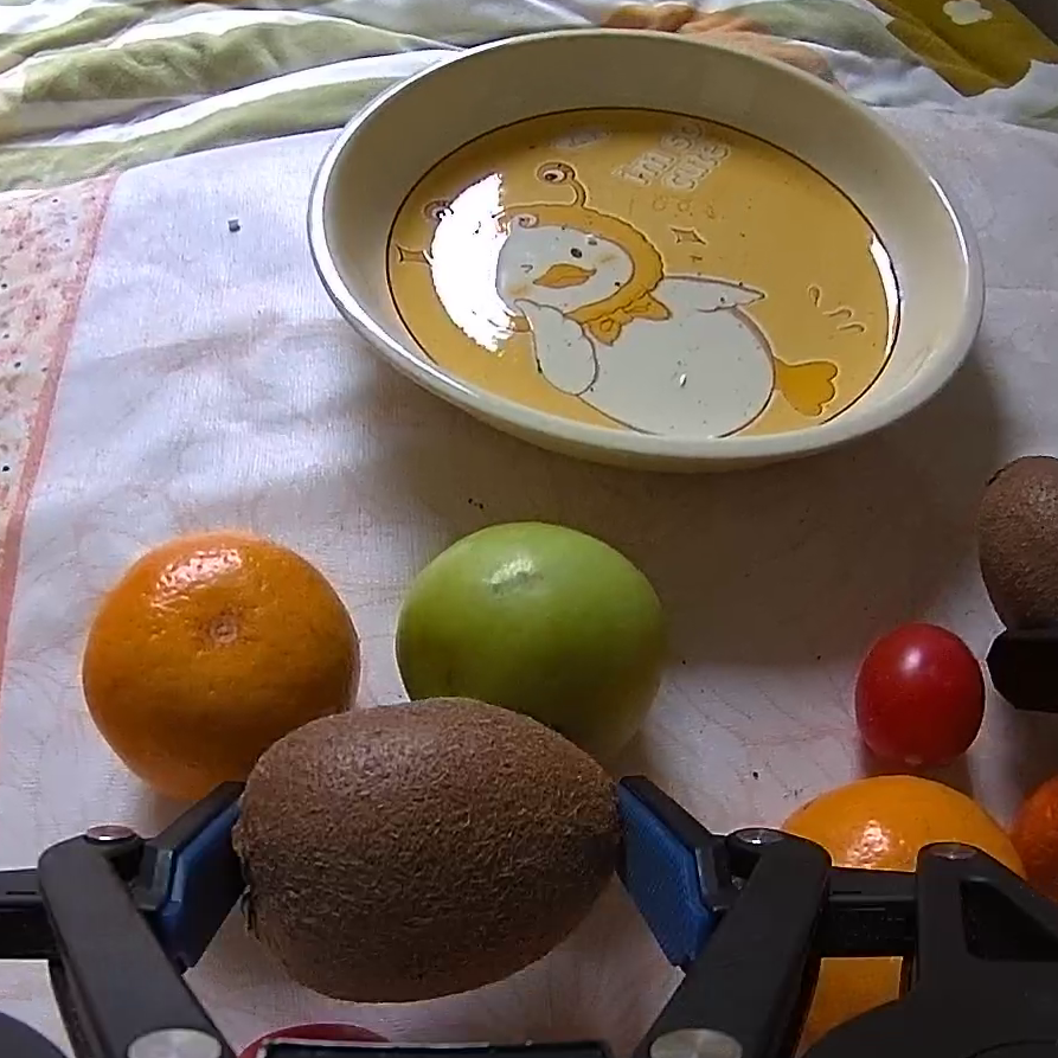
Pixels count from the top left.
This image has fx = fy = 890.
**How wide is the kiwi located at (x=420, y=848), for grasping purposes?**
Approximately 56 millimeters

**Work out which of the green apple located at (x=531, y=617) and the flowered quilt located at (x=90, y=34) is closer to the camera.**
The green apple

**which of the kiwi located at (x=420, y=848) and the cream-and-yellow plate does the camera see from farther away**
The cream-and-yellow plate

